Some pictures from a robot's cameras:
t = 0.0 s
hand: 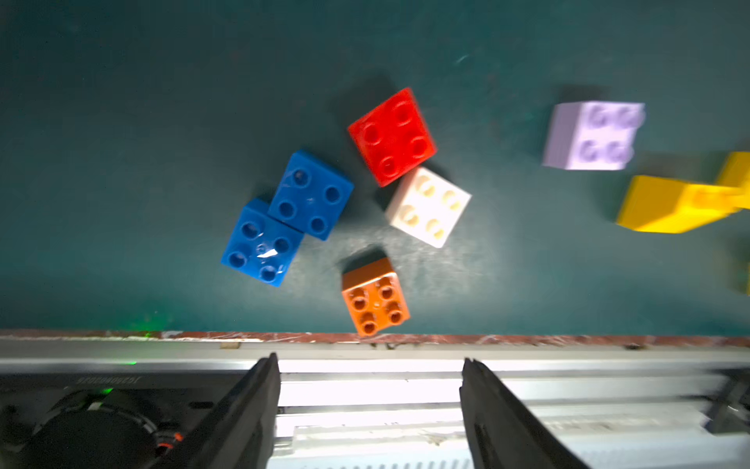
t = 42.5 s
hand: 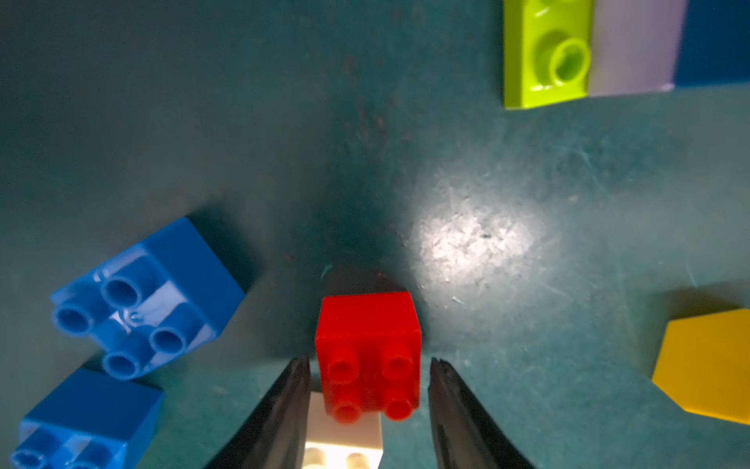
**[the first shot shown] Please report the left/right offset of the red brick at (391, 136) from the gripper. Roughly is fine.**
With respect to the gripper tips, the lateral displacement of the red brick at (391, 136) is 9 millimeters right.

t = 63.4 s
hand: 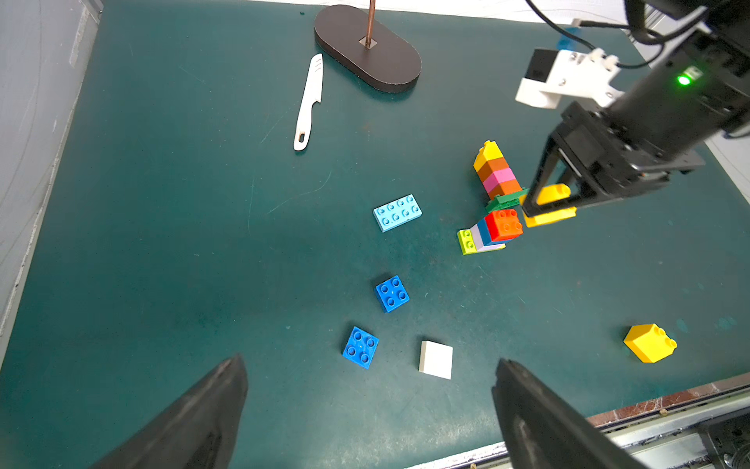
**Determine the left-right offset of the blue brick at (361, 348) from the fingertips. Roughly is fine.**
The sideways correction needed to align the end effector with the blue brick at (361, 348) is 11 millimeters left.

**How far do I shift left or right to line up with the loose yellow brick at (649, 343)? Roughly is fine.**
The left/right displacement of the loose yellow brick at (649, 343) relative to the tool tip is 353 millimeters right.

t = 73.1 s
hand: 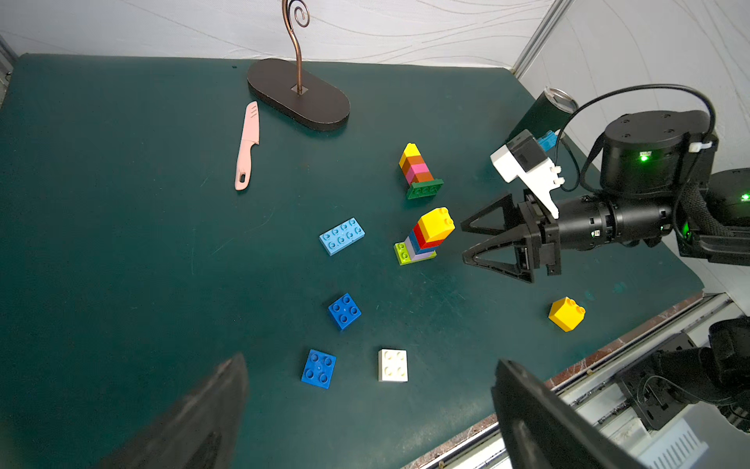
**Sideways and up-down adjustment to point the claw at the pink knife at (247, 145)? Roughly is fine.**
Aiming the tool tip at the pink knife at (247, 145) without moving forward requires 208 millimeters left and 3 millimeters up.

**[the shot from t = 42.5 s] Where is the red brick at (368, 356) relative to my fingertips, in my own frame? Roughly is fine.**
The gripper-frame move from the fingertips to the red brick at (368, 356) is 1 millimeter left, 22 millimeters up and 10 millimeters back.

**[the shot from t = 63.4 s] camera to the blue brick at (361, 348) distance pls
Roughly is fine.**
The distance from the camera to the blue brick at (361, 348) comes out to 295 millimeters.

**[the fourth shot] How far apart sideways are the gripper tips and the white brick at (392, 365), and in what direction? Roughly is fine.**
For the fingers to line up with the white brick at (392, 365), the hand should shift 27 millimeters right.

